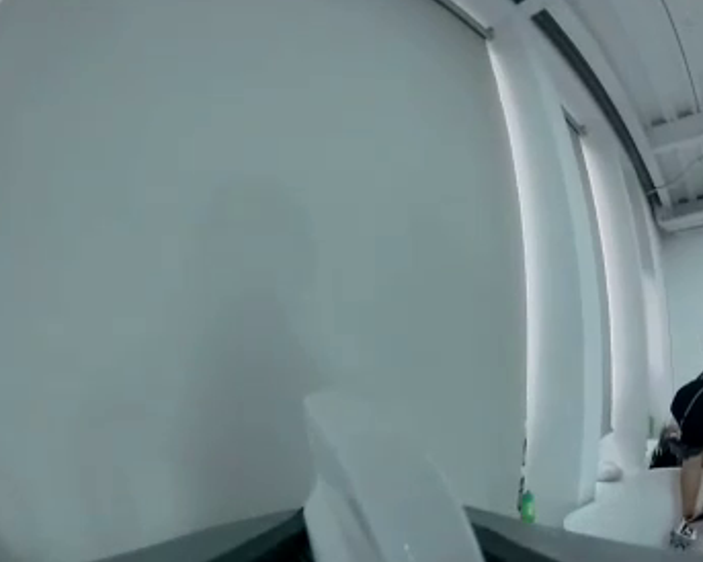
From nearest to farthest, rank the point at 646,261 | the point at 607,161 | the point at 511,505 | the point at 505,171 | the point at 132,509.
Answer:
the point at 132,509, the point at 511,505, the point at 505,171, the point at 607,161, the point at 646,261

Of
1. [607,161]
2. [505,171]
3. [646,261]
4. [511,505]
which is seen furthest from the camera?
[646,261]

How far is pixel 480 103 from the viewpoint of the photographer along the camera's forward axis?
104.9 centimetres

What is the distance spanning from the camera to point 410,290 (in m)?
0.666

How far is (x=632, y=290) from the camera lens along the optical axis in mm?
1353

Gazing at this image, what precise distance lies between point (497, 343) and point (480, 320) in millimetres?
95

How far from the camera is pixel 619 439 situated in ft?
3.901

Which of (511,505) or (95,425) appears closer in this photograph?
(95,425)

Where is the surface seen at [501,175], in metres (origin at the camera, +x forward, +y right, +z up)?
(1.003, 0.494, 0.377)

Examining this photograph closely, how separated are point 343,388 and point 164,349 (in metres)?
0.302

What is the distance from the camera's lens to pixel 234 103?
555 millimetres

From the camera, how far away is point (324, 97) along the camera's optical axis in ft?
2.194

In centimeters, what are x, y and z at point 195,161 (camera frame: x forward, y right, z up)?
(49.5, -25.3, 20.5)

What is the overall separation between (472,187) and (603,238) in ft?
4.192

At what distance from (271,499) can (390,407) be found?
0.939 feet

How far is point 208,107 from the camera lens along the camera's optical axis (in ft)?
1.728

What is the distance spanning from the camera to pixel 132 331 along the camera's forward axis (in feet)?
1.272

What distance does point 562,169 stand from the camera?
0.943 m

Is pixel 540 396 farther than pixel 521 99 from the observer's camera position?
No

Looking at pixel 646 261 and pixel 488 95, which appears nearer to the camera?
pixel 488 95

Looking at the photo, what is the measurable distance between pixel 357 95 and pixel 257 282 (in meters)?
0.519

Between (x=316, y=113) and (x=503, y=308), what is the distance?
693 millimetres

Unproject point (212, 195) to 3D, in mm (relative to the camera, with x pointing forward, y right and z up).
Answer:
(496, -223, 144)
